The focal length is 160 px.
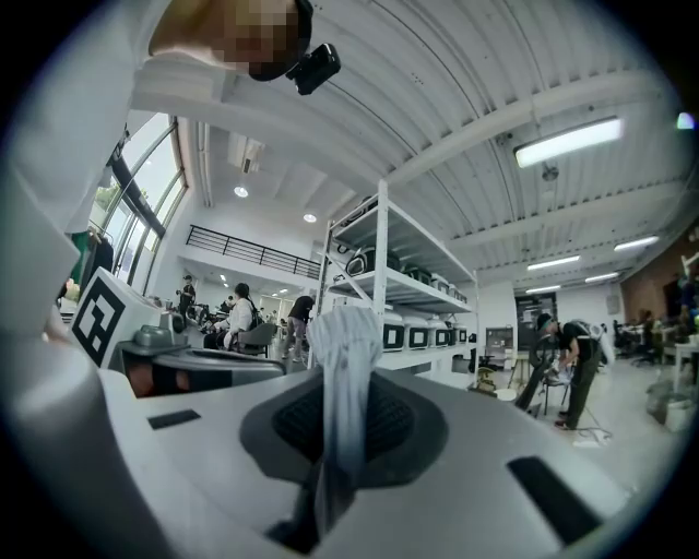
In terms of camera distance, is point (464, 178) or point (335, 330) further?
point (464, 178)

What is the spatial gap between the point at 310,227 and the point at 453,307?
6.19 m

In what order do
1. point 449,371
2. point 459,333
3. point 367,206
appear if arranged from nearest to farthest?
point 367,206, point 459,333, point 449,371

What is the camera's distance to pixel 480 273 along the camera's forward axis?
4.05m

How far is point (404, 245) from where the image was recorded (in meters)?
1.33

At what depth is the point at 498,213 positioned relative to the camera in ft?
6.40

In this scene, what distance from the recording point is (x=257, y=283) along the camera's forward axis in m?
5.89

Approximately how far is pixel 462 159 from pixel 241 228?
21.727ft

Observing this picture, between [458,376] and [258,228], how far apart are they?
23.078 feet

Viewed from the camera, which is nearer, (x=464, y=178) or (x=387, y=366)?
(x=387, y=366)

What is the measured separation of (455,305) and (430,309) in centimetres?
59.1

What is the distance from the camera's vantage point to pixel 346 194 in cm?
436.7

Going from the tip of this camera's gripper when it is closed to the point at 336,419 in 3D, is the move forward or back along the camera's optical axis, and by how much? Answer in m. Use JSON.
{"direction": "back", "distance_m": 0.035}

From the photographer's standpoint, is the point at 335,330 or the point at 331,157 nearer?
the point at 335,330

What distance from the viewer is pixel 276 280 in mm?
5877

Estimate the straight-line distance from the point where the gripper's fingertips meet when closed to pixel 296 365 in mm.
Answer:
3423

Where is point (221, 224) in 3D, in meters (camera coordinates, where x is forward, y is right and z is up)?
(4.897, -4.702, 2.069)

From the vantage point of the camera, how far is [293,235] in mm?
6231

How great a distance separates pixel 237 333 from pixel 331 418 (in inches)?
80.36

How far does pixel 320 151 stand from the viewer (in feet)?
4.13

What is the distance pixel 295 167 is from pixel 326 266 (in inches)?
161.60

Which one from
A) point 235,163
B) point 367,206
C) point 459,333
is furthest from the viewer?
point 235,163

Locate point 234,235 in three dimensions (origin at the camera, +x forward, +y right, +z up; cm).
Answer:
(507.4, -417.5, 165.2)

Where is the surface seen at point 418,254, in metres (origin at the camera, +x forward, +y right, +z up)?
(1.466, 0.637, 0.247)

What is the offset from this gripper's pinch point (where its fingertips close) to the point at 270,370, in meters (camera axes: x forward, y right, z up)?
(0.011, -0.059, -0.020)

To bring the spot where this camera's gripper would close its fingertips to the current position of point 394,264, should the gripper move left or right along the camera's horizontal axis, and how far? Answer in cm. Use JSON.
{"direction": "right", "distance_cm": 29.0}

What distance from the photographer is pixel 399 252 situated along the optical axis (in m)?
1.48
